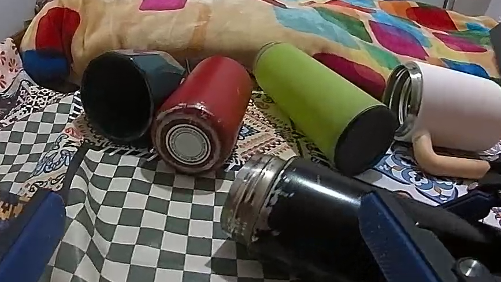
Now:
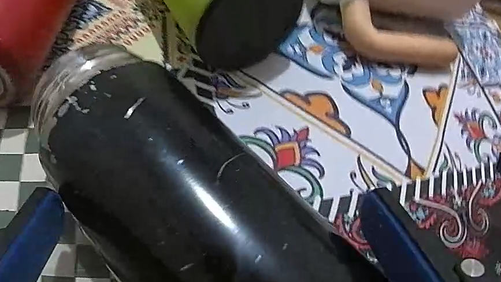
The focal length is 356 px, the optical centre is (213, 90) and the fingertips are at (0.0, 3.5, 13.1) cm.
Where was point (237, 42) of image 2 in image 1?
[360, 156]
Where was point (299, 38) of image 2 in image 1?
[385, 161]
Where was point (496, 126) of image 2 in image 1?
out of view
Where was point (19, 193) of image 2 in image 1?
[212, 228]
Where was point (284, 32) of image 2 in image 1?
[376, 157]
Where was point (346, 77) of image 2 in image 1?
[417, 184]
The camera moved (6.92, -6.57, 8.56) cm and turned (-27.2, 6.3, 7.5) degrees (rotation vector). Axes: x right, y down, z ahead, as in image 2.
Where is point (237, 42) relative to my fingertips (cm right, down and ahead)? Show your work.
Same point in image 1: (360, 156)
Lens distortion: too large to triangulate
Depth ≈ 18.0 cm
Right of the camera = (x - centre x) * depth / focal length = (237 - 213) * 18.0 / 356 = 1.2 cm
Down from the camera = (y - centre y) * depth / focal length = (42 - 90) * 18.0 / 356 = -2.4 cm
From the fingertips = (right, down, depth) - fingertips = (1.2, -2.4, 18.0) - (0.0, 3.5, 13.1) = (1.2, -5.9, 4.9) cm
Would closing now pinch that exact spot? no
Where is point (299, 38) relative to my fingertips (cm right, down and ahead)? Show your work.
Same point in image 1: (385, 161)
Lens distortion: too large to triangulate
Depth ≈ 22.1 cm
Right of the camera ≈ 5.5 cm
Down from the camera ≈ -3.3 cm
From the fingertips = (right, down, depth) - fingertips = (5.5, -3.3, 22.1) - (0.0, 3.5, 13.1) = (5.5, -6.8, 9.0) cm
Would closing now pinch that exact spot? no
